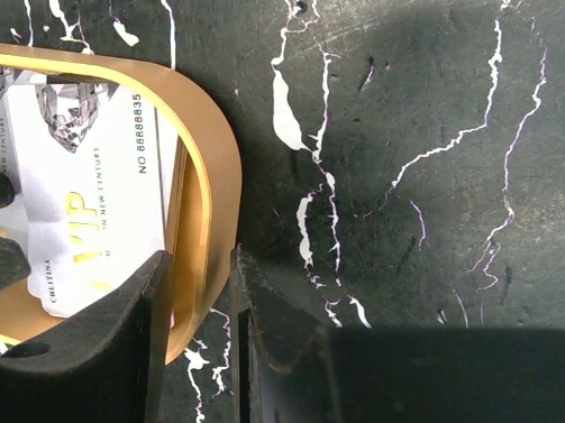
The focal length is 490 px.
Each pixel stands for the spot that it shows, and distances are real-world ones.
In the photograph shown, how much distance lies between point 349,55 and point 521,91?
0.05 meters

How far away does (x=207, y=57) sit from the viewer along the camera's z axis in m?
0.16

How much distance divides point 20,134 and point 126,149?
0.134 feet

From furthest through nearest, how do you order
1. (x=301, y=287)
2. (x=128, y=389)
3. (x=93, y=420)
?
(x=301, y=287) > (x=128, y=389) > (x=93, y=420)

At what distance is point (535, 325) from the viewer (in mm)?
169

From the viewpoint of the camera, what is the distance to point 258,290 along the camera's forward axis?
0.11m

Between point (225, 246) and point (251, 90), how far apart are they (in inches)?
2.08

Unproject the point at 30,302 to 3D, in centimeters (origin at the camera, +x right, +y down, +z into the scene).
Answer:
(-9.7, 3.5, 17.7)

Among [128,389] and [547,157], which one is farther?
[547,157]

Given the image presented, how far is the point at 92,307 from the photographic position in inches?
3.67

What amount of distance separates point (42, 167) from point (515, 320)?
165 millimetres

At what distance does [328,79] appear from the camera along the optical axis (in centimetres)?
15.7

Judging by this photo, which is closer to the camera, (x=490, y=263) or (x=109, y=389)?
(x=109, y=389)

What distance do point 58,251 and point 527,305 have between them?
0.522ft

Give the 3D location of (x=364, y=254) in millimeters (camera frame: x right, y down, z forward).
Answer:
(28, 15, 173)

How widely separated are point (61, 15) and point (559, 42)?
16.0cm

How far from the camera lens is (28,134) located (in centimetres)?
15.3

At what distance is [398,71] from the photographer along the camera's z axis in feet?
0.50

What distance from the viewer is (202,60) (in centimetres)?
16.3

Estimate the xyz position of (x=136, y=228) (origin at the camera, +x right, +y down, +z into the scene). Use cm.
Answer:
(-4.8, 0.6, 15.5)

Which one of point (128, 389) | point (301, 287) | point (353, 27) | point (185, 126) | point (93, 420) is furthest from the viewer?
point (301, 287)

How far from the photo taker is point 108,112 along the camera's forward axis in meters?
0.14
